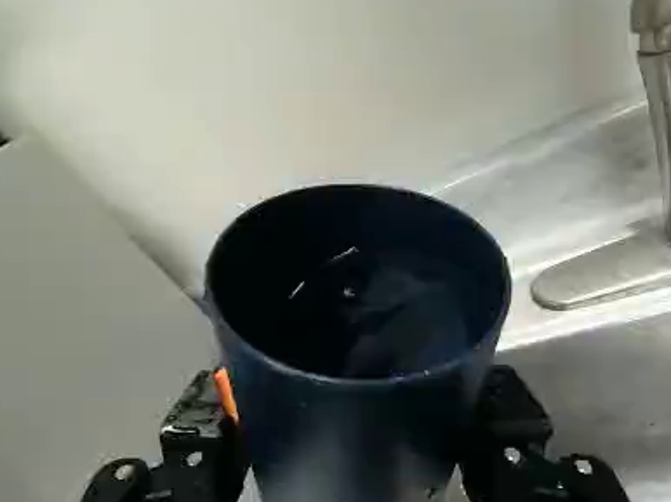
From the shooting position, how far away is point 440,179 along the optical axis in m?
0.41

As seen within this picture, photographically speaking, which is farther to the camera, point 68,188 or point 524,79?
point 68,188

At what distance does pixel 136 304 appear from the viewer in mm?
423

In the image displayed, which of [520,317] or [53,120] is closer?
[520,317]

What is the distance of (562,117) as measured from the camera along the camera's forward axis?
0.37 metres

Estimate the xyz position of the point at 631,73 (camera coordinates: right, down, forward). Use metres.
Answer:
(0.248, -0.148, 0.346)

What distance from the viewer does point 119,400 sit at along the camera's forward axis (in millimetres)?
372

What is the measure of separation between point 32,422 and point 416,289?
33.0 centimetres

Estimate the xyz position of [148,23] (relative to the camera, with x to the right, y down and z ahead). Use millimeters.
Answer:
(-167, -204, 390)

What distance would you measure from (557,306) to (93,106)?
483 millimetres

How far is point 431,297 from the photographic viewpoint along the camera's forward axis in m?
0.13

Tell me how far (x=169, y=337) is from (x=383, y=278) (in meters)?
0.37

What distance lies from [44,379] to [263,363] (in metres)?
0.34

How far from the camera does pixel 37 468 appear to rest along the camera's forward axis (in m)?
0.30

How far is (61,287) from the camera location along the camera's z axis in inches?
14.35

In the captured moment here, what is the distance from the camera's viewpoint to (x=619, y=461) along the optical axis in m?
0.35

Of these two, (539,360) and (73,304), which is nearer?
(539,360)
